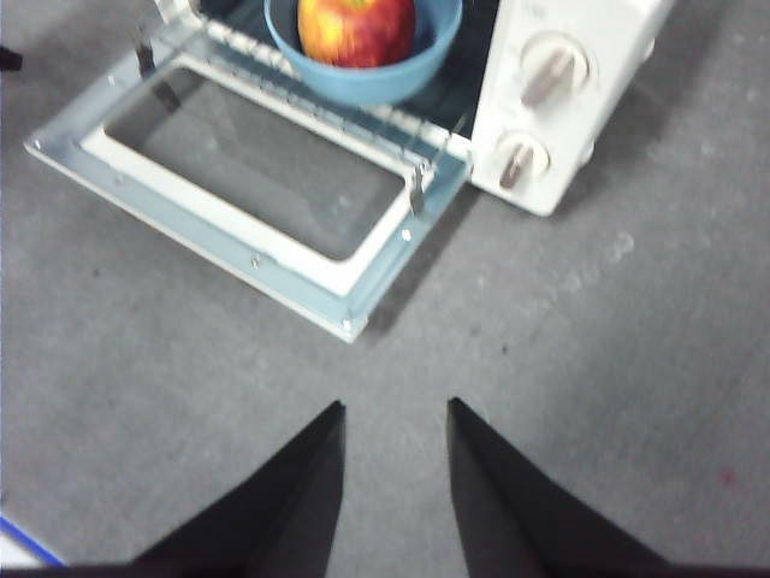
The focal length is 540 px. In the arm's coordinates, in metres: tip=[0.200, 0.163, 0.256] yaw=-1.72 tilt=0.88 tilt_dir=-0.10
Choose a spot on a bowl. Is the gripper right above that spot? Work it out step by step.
Bowl: pixel (361, 76)
Spot straight below the gripper: (412, 526)
Gap right in the picture ≈ -0.026 m
Gap up in the picture ≈ 0.225 m
Picture right, in the arm's axes = (cos(yaw), sin(yaw)) = (cos(-1.72), sin(-1.72)) = (-0.149, -0.989)
Picture up, in the arm's axes = (-sin(yaw), cos(yaw)) = (0.989, -0.149)
Move = gap right × picture right + gap up × picture up = -0.026 × (-0.149, -0.989) + 0.225 × (0.989, -0.149) = (0.226, -0.008) m
New position = tip + move = (0.200, 0.163) + (0.226, -0.008) = (0.426, 0.155) m
Distance to move = √(0.226² + (-0.008)²) = 0.226 m
Lined up (within 0.02 m)? 0.226 ≥ 0.02, so no
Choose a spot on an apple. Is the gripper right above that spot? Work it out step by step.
Apple: pixel (356, 27)
Spot straight below the gripper: (412, 526)
Gap right in the picture ≈ -0.029 m
Gap up in the picture ≈ 0.255 m
Picture right, in the arm's axes = (cos(yaw), sin(yaw)) = (cos(-1.72), sin(-1.72)) = (-0.149, -0.989)
Picture up, in the arm's axes = (-sin(yaw), cos(yaw)) = (0.989, -0.149)
Move = gap right × picture right + gap up × picture up = -0.029 × (-0.149, -0.989) + 0.255 × (0.989, -0.149) = (0.257, -0.009) m
New position = tip + move = (0.200, 0.163) + (0.257, -0.009) = (0.457, 0.154) m
Distance to move = √(0.257² + (-0.009)²) = 0.257 m
Lined up (within 0.02 m)? 0.257 ≥ 0.02, so no
